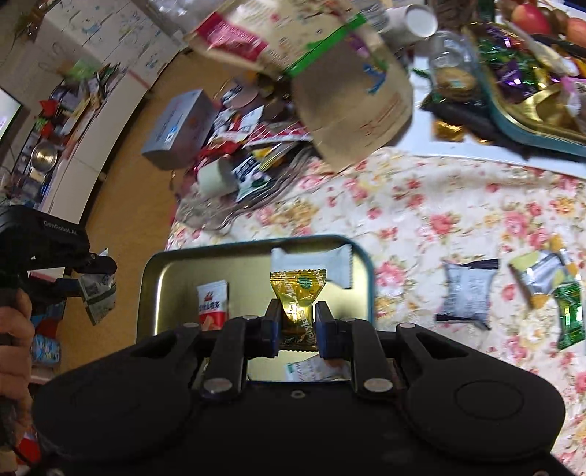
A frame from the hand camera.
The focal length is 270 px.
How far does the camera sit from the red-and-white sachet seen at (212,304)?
Roughly 29.4 cm
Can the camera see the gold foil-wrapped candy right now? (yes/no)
Yes
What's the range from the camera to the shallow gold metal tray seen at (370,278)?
Roughly 23.9 cm
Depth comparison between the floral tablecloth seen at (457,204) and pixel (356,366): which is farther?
The floral tablecloth seen at (457,204)
